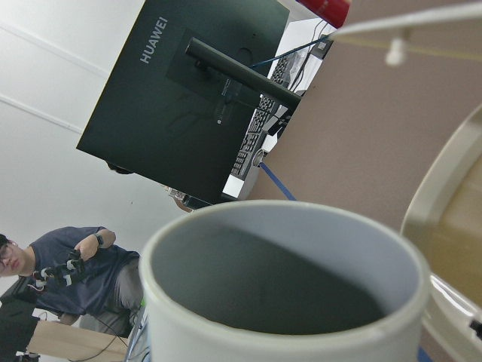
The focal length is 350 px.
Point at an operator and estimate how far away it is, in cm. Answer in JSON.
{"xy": [90, 283], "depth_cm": 181.4}
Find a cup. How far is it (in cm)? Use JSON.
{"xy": [287, 287], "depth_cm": 14.4}
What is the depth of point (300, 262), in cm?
14.1
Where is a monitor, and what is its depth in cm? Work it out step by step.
Pixel: (188, 98)
Opposite edges: (119, 53), (254, 109)
Apparent span = √((254 − 119)² + (109 − 53)²) = 146 px
True span ≈ 31.2 cm
Depth = focal length × true span / apparent span = 350 × 31.2 / 146 = 74.8 cm
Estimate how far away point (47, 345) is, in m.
1.461
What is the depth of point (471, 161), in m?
0.174
